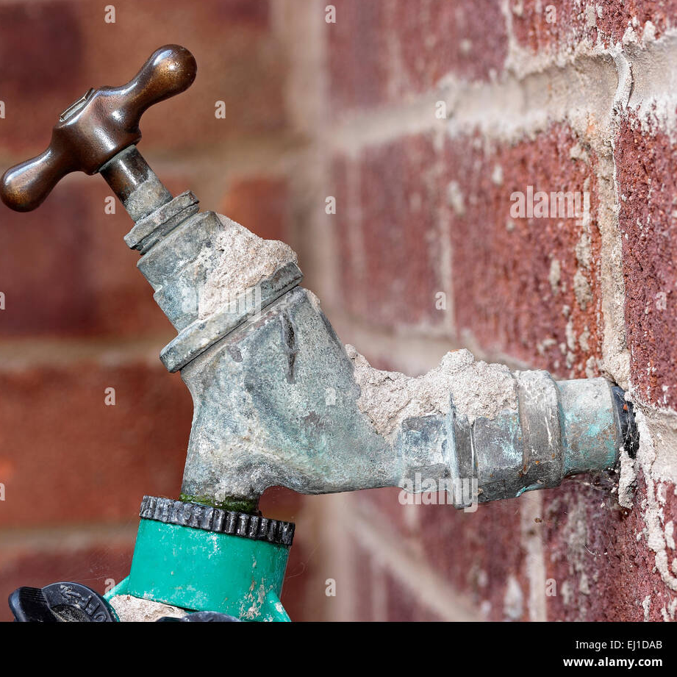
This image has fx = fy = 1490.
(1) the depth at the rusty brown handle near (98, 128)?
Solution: 37.0 cm
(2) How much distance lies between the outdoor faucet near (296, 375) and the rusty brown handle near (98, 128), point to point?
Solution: 7.9 cm
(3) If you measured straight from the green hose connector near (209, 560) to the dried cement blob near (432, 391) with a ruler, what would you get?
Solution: 7.1 cm
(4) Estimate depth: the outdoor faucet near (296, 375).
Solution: 37.1 cm
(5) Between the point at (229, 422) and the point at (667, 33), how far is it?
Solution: 13.8 cm
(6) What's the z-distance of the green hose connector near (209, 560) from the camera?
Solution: 37.3 cm
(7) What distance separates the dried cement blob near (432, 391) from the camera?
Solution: 37.9 cm
